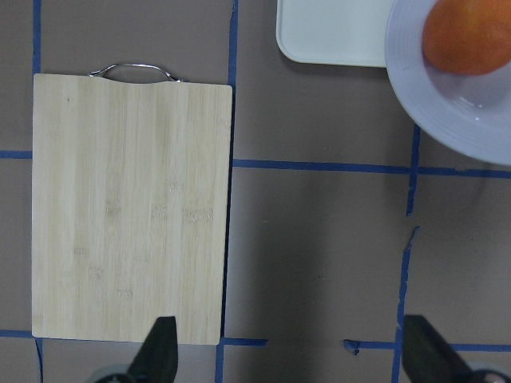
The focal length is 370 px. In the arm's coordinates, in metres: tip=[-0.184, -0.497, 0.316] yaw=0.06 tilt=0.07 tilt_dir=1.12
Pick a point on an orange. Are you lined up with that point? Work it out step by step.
Orange: pixel (467, 32)
Going straight down, the gripper lands at: (260, 225)
Offset right in the image ≈ 0.174 m
Offset up in the image ≈ 0.183 m
Image right, in the arm's axes = (cos(yaw), sin(yaw)) = (cos(0.06), sin(0.06)) = (0.998, 0.060)
Image up, in the arm's axes = (-sin(yaw), cos(yaw)) = (-0.060, 0.998)
Move = offset right × image right + offset up × image up = 0.174 × (0.998, 0.060) + 0.183 × (-0.060, 0.998) = (0.163, 0.193) m
New position = tip + move = (-0.184, -0.497) + (0.163, 0.193) = (-0.021, -0.304) m
Distance to move = √(0.163² + 0.193²) = 0.253 m
Lined up (within 0.02 m)? 0.253 ≥ 0.02, so no
